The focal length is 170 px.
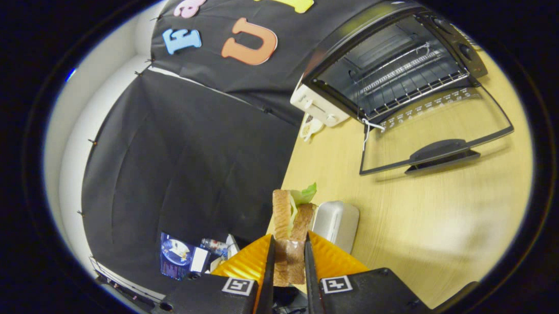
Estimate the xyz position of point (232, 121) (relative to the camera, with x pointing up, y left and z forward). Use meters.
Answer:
(0.245, 0.277, 0.949)

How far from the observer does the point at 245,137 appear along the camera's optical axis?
95.7 cm

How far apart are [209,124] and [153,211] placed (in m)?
0.670

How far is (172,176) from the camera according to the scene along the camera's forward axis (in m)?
0.784

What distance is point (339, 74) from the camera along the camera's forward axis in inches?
11.90

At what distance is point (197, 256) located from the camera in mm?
560

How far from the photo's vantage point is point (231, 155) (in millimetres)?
916

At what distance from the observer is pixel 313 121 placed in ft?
1.951

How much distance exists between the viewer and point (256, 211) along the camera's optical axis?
2.973 feet

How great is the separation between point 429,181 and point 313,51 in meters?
0.717

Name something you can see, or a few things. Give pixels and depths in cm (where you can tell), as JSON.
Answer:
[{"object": "tan-crusted sandwich", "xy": [289, 222]}, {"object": "matte silver-grey tray", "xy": [336, 222], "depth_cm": 21.0}, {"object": "toaster oven", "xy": [392, 64]}]

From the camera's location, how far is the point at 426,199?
0.486 ft

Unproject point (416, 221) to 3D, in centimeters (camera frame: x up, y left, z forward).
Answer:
(-9.0, -17.6, 14.5)

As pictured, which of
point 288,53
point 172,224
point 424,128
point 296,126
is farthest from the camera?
point 296,126

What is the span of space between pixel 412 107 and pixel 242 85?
2.970 feet

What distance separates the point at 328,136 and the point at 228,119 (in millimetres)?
671

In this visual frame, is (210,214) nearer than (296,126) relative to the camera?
Yes

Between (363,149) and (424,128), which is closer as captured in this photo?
(424,128)
